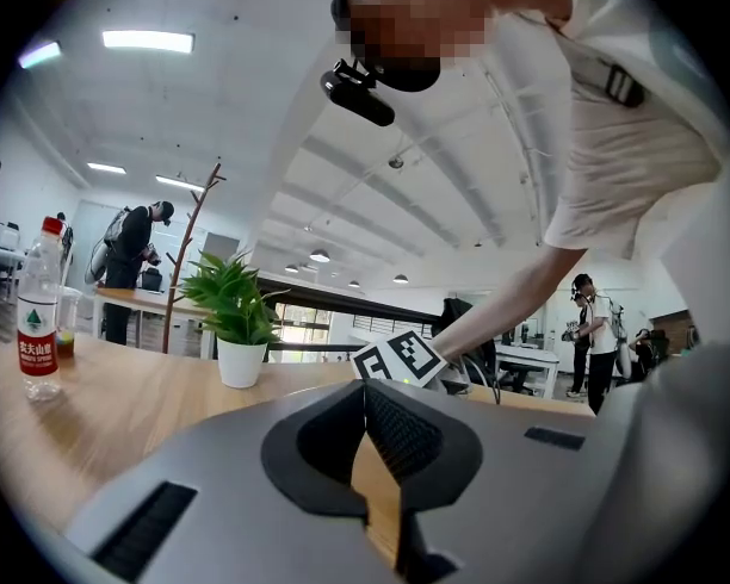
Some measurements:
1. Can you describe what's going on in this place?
This is a bright indoor workspace with white walls and ceiling lights, seen through a wide fisheye lens. A person in a light short-sleeved top leans over a wooden table that holds a plant and a bottle, with a gripper in the foreground. Other people wearing head-mounted gear or caps stand around in the background.
2. What distance is the small potted plant at x=234, y=314 from the camera at?
roughly 0.31 metres
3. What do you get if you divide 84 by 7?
84 divided by 7 is 12.
4. So is the point at x=415, y=237 further from the camera than 10 metres, would you say?
nope
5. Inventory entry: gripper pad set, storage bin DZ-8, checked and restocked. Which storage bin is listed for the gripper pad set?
The gripper pad set is listed in storage bin DZ-8.
6. What's the range from the camera to the point at x=325, y=268?
roughly 7.28 metres
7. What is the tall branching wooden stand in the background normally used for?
Hanging coats and hats
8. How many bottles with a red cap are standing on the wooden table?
There is one bottle with a red cap on the table.
9. Depth reading at the point at x=243, y=230?
roughly 4.27 metres
